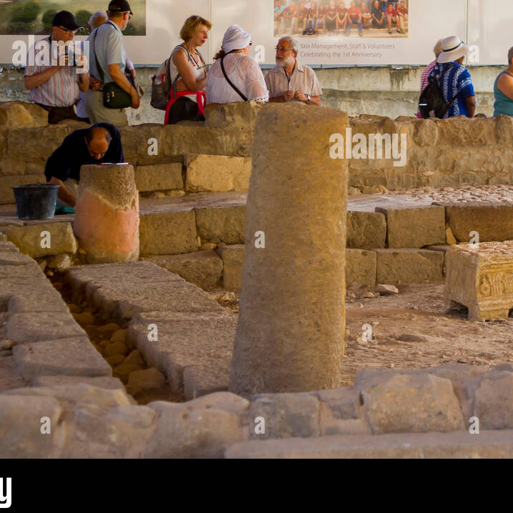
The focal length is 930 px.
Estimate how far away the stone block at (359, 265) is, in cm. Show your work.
Edge pixels: (361, 249), (361, 285)
True span ≈ 33.5 cm
Apparent span = 285 − 249 = 36 px
Distance = focal length × true span / apparent span = 930 × 33.5 / 36 = 865.4 cm
